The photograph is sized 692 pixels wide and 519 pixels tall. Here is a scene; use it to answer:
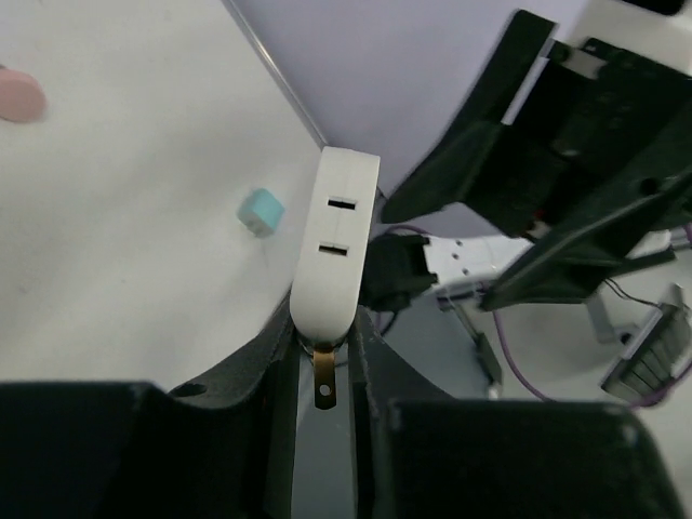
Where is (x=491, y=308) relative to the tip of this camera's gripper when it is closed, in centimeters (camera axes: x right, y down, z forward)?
(6.5, 0.1, 2.2)

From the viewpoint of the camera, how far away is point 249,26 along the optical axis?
63.7 cm

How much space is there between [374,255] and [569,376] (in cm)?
78.2

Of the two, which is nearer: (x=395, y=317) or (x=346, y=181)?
(x=346, y=181)

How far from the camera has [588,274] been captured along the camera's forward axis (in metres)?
0.197

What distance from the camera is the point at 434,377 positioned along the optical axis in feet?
2.489

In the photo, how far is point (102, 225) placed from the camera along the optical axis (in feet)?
1.198

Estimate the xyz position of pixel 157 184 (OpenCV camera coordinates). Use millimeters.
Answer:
(-187, -78, 421)

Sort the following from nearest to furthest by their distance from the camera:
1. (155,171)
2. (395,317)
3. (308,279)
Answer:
(308,279)
(155,171)
(395,317)

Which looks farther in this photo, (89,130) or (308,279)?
(89,130)

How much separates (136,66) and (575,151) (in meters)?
0.438

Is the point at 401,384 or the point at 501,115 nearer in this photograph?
the point at 401,384

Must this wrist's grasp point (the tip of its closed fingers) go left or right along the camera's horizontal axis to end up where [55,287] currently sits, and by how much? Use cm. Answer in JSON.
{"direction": "left", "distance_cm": 21.6}

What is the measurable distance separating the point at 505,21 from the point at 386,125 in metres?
0.228

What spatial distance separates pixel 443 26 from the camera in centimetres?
59.6

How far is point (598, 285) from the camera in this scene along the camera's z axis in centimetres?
19.8

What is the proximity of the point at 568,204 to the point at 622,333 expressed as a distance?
669 millimetres

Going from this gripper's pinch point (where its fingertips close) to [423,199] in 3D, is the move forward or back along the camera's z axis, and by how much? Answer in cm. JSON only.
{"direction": "forward", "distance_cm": 6.1}

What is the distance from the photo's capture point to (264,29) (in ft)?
2.224

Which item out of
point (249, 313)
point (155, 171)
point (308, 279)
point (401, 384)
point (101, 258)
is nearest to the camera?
point (401, 384)

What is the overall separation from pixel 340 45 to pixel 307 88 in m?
0.091

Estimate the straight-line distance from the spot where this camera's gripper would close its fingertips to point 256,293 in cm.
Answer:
35.0

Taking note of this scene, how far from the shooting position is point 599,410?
0.034 m

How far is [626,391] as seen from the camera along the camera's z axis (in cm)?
61.1

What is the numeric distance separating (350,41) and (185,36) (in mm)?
253

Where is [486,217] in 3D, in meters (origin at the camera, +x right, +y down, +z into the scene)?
(0.081, -0.025, 0.241)

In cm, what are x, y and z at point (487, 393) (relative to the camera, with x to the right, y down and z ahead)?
(31.7, 29.1, 93.6)
